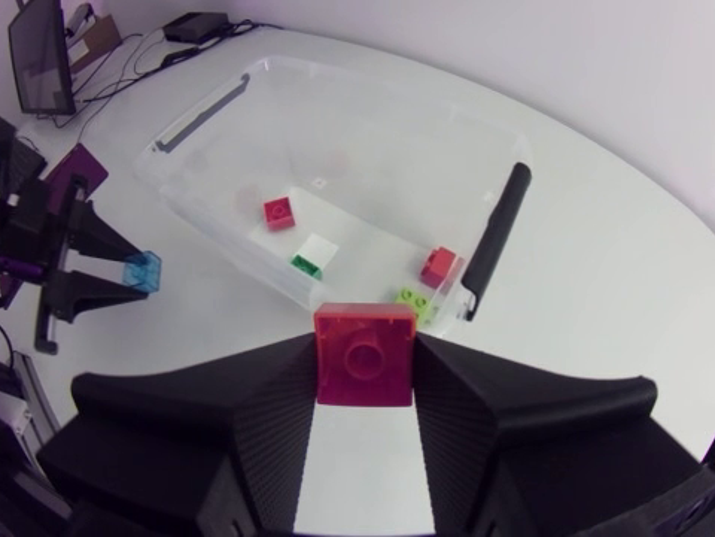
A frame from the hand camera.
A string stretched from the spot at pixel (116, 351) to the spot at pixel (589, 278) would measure 59.4 cm.
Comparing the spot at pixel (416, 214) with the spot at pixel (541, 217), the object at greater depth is the spot at pixel (541, 217).
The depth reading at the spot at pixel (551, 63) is 43.0 cm.
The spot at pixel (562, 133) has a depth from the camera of 47.9 cm.
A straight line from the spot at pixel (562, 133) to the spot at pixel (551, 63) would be 12.7 cm long.
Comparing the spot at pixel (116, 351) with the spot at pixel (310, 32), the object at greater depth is the spot at pixel (310, 32).
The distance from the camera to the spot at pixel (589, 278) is 35.2 cm.
